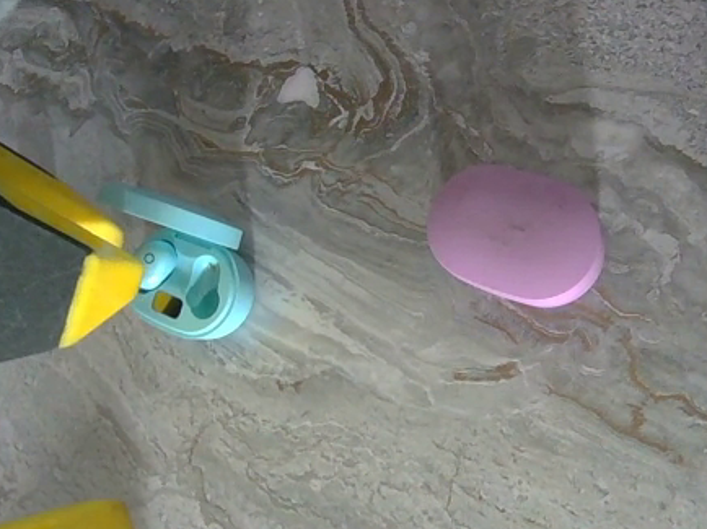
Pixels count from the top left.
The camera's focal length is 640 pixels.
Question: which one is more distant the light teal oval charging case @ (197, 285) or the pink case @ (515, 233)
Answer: the light teal oval charging case

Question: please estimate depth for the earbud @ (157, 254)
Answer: about 24.6 centimeters

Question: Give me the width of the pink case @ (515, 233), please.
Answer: about 4.1 centimeters

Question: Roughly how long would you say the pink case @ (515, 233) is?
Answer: about 5.9 centimeters

